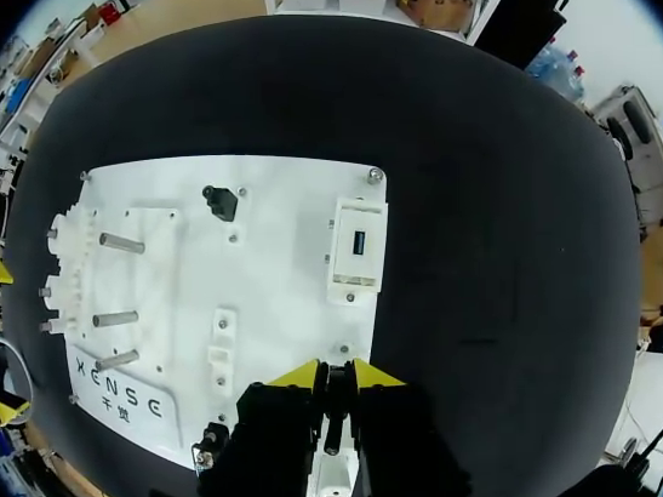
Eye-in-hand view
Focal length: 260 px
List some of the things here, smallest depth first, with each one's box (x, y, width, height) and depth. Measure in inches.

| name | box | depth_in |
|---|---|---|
| black plastic part | [202, 185, 36, 37] | 4.7 |
| white rectangular socket | [327, 198, 61, 107] | 5.4 |
| white assembly board | [46, 155, 341, 313] | 5.7 |

